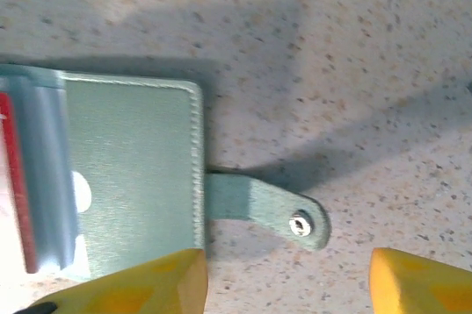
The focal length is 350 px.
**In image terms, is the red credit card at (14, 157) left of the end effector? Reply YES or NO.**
YES

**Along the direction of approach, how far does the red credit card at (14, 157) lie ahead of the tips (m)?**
approx. 0.056 m

